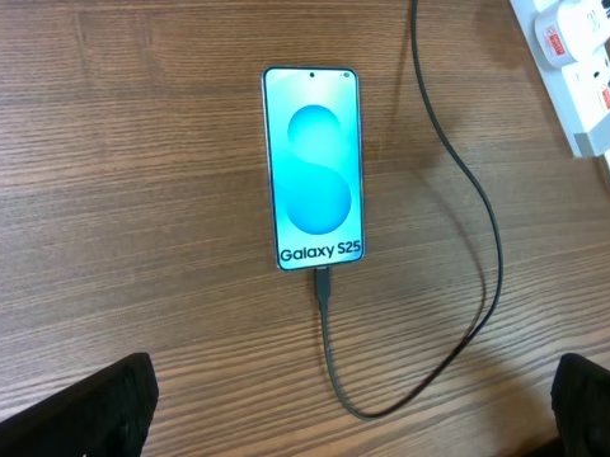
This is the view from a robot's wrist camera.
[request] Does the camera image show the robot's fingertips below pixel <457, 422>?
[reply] No.
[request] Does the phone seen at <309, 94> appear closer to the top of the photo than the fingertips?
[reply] Yes.
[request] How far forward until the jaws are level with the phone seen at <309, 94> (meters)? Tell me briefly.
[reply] The phone seen at <309, 94>: 0.235 meters.
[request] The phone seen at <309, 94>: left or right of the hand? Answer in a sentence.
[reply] I'd say left.
